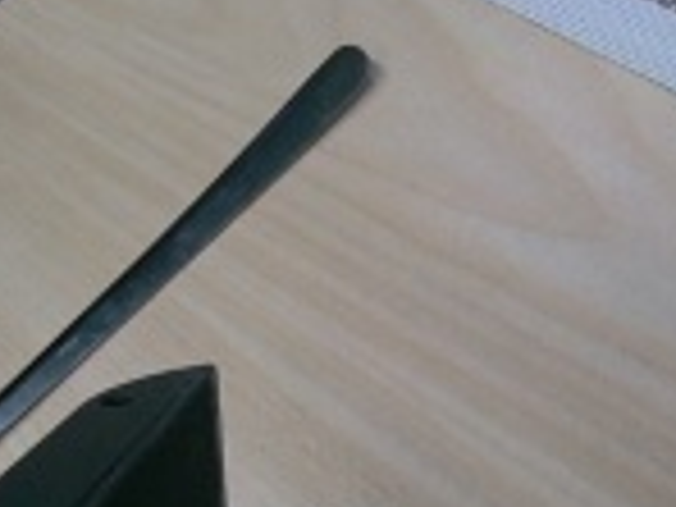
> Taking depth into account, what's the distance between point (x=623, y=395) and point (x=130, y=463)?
8.4 centimetres.
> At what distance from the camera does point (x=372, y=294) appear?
16.4 centimetres.
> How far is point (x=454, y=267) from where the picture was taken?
16.1 centimetres.
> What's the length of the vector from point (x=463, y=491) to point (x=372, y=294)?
3.8 centimetres.
